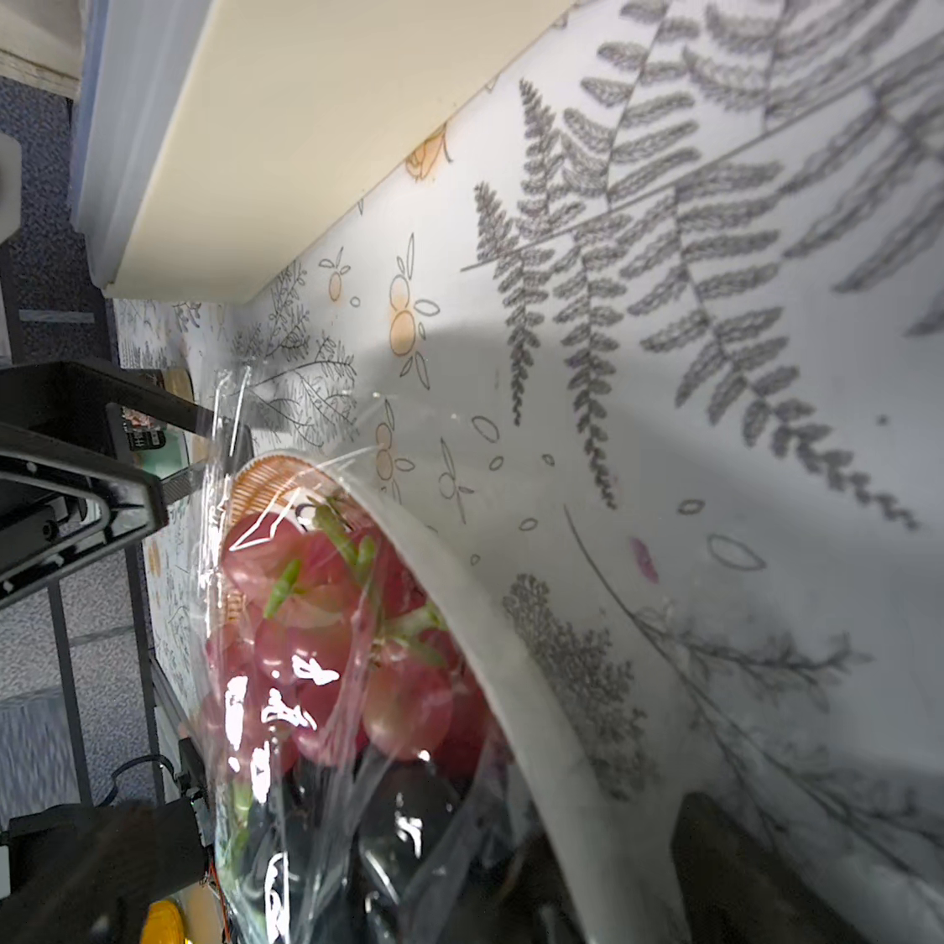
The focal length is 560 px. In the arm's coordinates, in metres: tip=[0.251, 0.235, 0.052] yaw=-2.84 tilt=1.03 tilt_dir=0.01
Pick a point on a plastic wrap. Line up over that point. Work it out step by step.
Plastic wrap: pixel (389, 872)
Where the gripper would land: (434, 817)
Gap right in the picture ≈ -0.005 m
Gap up in the picture ≈ -0.011 m
Picture right, in the arm's axes = (cos(yaw), sin(yaw)) = (cos(-2.84), sin(-2.84)) = (-0.955, -0.297)
Picture up, in the arm's axes = (-sin(yaw), cos(yaw)) = (0.297, -0.955)
Move = gap right * picture right + gap up * picture up = -0.005 * (-0.955, -0.297) + (-0.011) * (0.297, -0.955) = (0.002, 0.012) m
Goal = tip + move = (0.251, 0.235) + (0.002, 0.012) = (0.253, 0.247) m
Distance to move = sqrt(0.002^2 + 0.012^2) = 0.012 m
Lined up before the move (within 0.02 m)? 0.012 < 0.02, so yes
